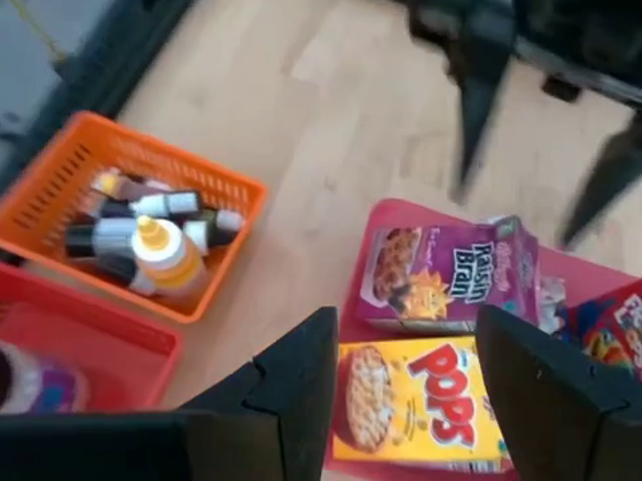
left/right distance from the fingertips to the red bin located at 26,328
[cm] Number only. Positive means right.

-25.0

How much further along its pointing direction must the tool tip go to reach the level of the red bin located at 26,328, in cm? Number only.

16.7

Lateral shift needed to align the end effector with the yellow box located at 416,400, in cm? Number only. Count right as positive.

2.1

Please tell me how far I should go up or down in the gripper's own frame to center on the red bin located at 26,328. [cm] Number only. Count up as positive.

-10.3

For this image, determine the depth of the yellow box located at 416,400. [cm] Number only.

26.8

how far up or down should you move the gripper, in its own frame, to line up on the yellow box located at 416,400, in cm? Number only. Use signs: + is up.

-12.6

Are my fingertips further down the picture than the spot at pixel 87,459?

no

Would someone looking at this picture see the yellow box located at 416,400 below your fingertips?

yes

